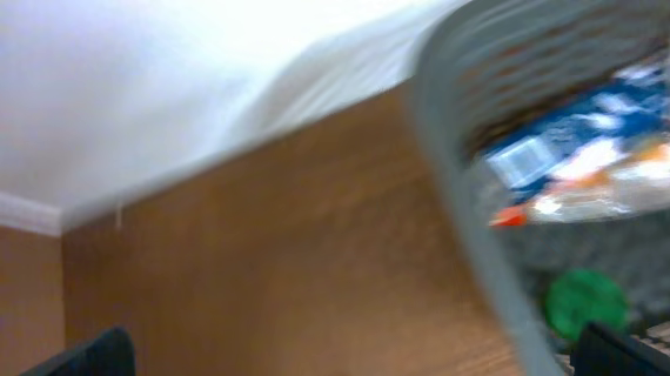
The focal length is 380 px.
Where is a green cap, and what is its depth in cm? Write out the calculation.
Position in the image: (584, 299)
Edges: (545, 313), (624, 294)
Span in the image = sqrt((624 - 545)^2 + (313 - 294)^2) = 81 px
Real span ≈ 8.4 cm
Distance from the camera = focal length * real span / span in the image = 380 * 8.4 / 81 = 39.4 cm
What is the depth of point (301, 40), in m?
0.442
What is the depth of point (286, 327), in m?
0.506
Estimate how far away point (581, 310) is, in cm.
40.8
